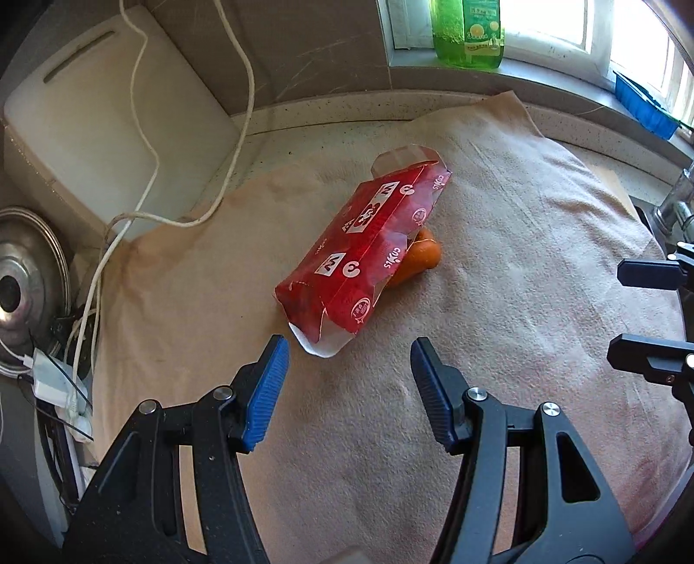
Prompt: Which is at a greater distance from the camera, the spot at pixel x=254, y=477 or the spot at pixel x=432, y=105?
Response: The spot at pixel x=432, y=105 lies farther out.

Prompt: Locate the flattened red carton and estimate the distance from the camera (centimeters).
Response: x=365, y=255, 14.8 cm

